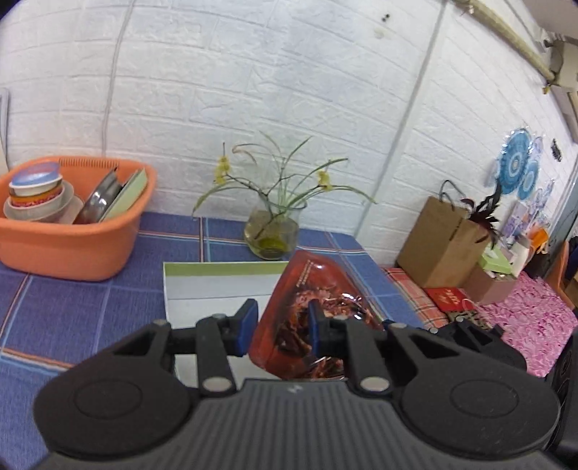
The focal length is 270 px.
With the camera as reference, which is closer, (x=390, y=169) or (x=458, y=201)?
(x=390, y=169)

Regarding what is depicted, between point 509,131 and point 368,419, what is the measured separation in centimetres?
112.9

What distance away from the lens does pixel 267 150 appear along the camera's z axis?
0.55 m

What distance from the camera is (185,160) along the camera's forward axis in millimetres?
502

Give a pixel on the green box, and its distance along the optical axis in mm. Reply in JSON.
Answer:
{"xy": [217, 289], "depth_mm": 379}

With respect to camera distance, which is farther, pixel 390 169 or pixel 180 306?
pixel 390 169

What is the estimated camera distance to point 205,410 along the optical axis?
4.9 cm

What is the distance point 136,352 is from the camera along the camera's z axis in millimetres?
74

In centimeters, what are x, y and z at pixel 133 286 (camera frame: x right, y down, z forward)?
(-24.9, 6.8, 34.8)

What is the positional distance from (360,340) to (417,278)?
78.7cm

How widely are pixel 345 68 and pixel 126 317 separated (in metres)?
0.61

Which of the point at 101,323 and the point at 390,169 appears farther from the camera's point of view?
the point at 390,169

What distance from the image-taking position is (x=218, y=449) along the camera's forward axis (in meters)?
0.04

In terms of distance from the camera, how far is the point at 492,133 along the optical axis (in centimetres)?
70.2

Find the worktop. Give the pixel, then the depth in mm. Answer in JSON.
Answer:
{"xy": [72, 307], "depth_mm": 267}

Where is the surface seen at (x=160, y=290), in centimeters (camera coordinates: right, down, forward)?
(-20.7, 7.5, 36.4)

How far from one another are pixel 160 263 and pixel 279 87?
40.0 centimetres

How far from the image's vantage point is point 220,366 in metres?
0.07

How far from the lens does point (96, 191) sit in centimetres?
28.1
